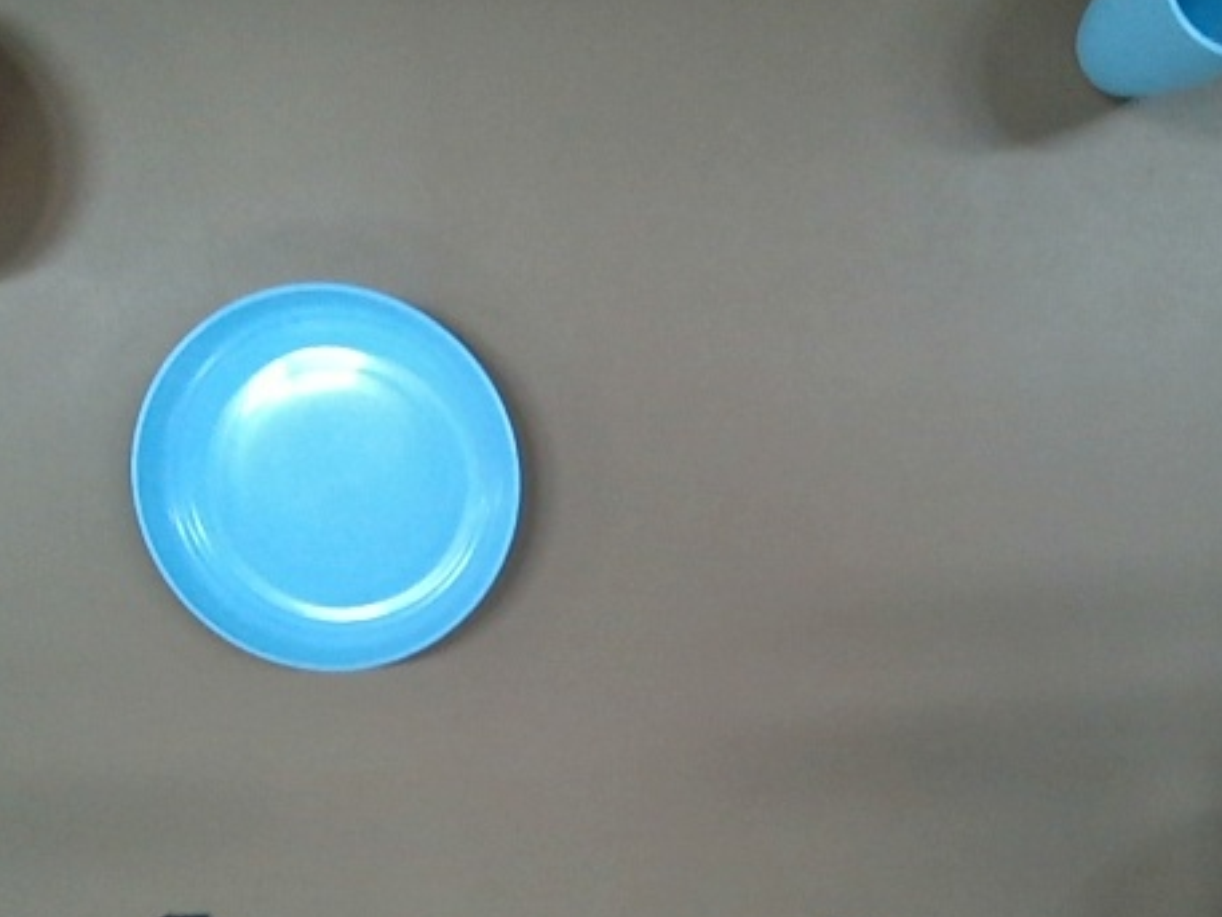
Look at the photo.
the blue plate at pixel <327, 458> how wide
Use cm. 20 centimetres
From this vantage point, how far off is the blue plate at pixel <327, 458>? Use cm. 54 centimetres
